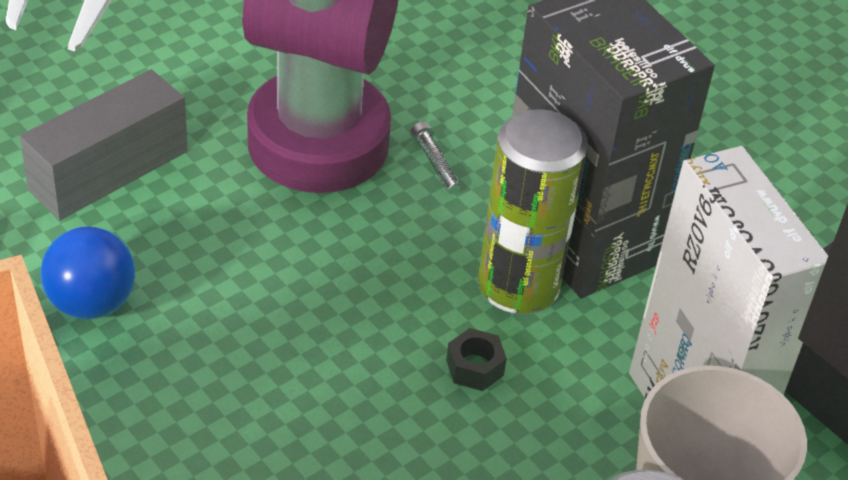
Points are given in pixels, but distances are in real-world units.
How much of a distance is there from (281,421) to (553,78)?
0.262m

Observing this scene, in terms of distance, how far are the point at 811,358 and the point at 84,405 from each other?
433mm

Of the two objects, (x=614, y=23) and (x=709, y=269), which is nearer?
(x=709, y=269)

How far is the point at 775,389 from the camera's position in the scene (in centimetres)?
85.6

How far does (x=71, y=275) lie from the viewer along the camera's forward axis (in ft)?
3.160

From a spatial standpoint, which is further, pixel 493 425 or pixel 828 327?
pixel 493 425

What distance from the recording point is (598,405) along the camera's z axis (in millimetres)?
984

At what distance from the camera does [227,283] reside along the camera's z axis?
3.383 ft

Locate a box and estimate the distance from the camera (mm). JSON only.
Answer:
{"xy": [728, 277], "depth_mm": 856}

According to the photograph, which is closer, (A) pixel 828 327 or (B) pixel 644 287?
(A) pixel 828 327

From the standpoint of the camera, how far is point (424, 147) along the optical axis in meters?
1.118

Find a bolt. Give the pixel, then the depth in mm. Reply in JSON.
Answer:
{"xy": [435, 155], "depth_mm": 1109}

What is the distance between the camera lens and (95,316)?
98.2 cm

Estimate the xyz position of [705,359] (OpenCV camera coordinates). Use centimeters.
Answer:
(15.7, 6.7, 90.3)

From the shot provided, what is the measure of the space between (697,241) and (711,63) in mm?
125

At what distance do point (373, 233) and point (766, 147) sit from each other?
29.7 cm

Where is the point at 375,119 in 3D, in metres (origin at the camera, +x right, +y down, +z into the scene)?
(-0.033, -0.081, 1.095)

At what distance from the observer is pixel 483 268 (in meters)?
1.021

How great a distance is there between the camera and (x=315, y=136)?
42.44 inches
